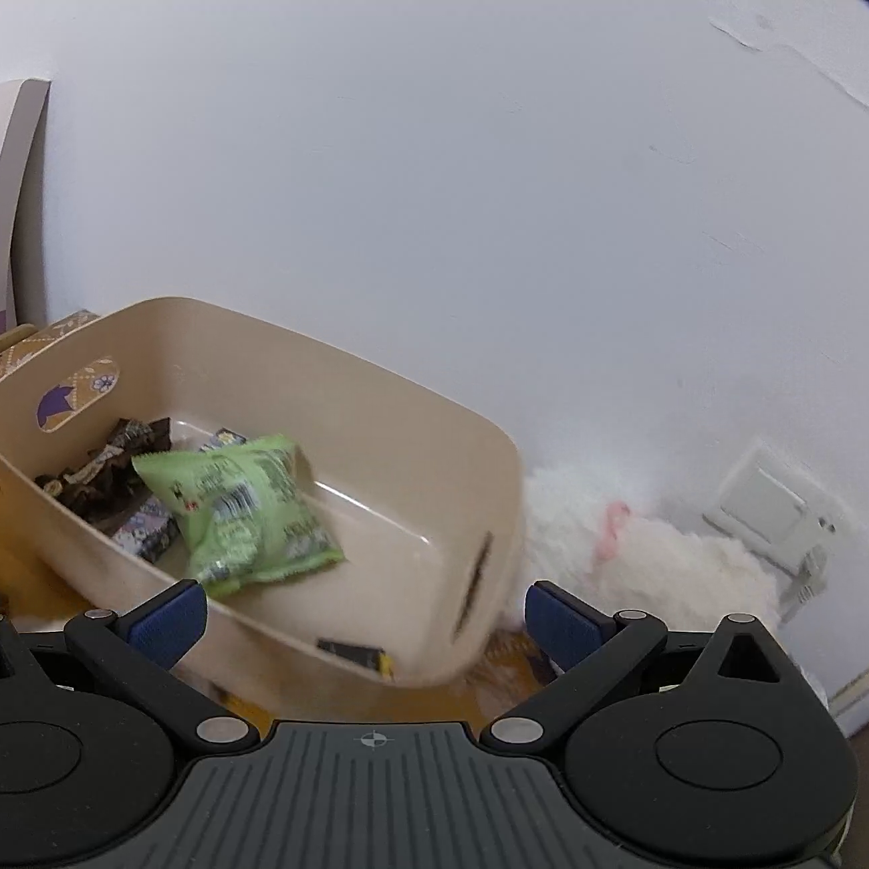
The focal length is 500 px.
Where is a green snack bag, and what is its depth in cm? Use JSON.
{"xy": [236, 512], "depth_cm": 28.4}
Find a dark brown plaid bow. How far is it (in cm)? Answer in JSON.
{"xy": [106, 468], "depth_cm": 30.3}
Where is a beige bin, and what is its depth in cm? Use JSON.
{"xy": [310, 365], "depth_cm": 34.1}
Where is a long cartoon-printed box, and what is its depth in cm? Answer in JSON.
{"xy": [150, 529], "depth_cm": 29.5}
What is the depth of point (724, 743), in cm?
4.6
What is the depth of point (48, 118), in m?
0.375
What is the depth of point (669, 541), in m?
0.281
